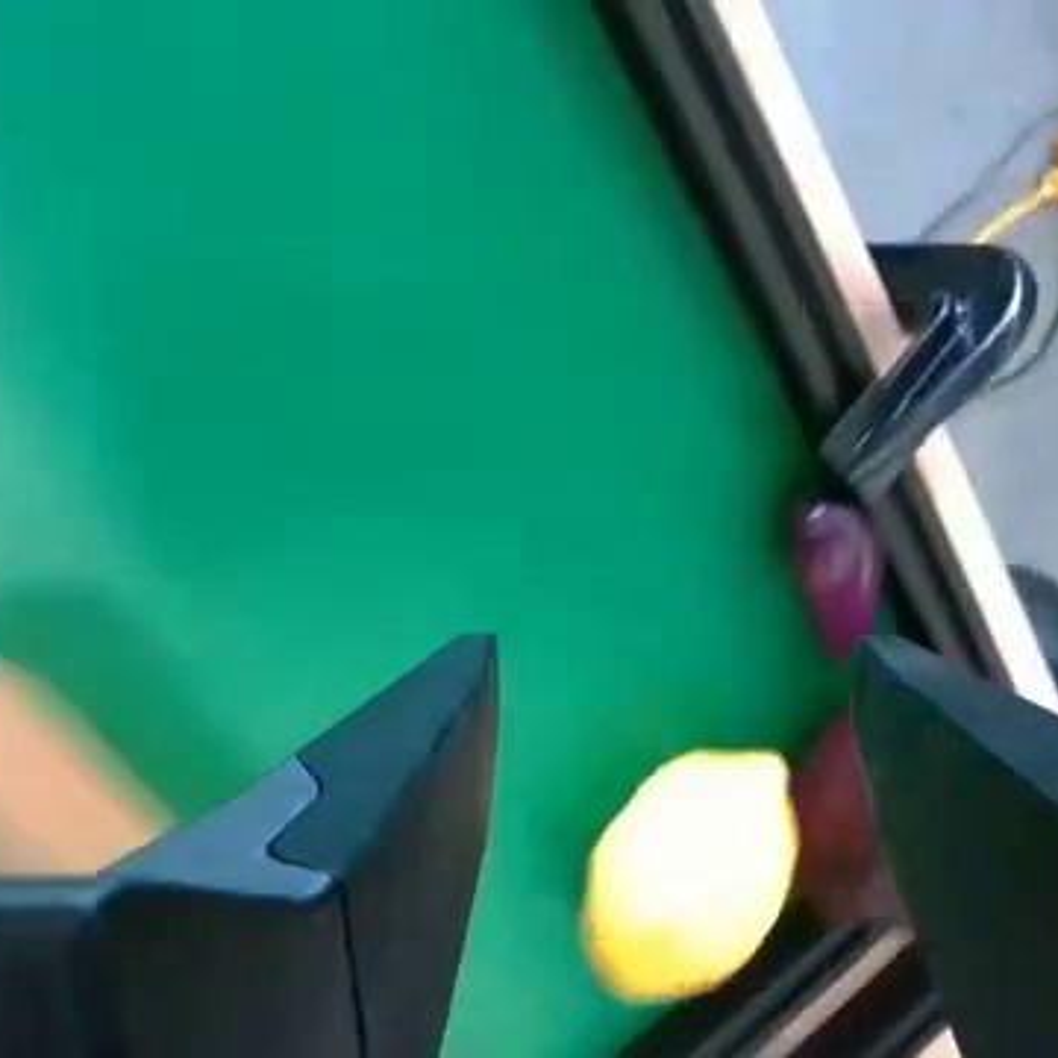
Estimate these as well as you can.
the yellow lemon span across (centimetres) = 5
